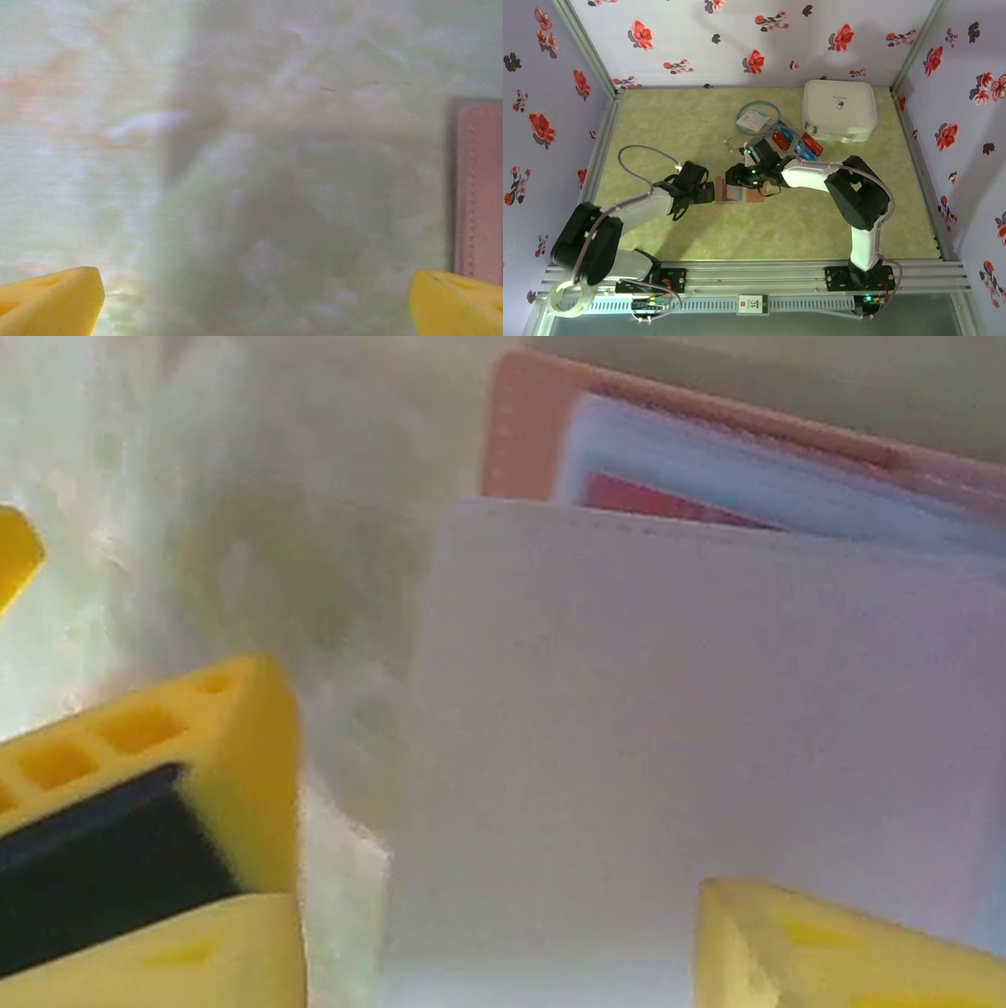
Next target the card holder @ (822, 440): what gripper-frame move gets the fingertips there?
1: left 1 inch; up 1 inch; forward 2 inches 2: right 1 inch; up 1 inch; forward 2 inches 3: left 1 inch; down 1 inch; forward 2 inches 4: right 1 inch; down 1 inch; forward 2 inches

2

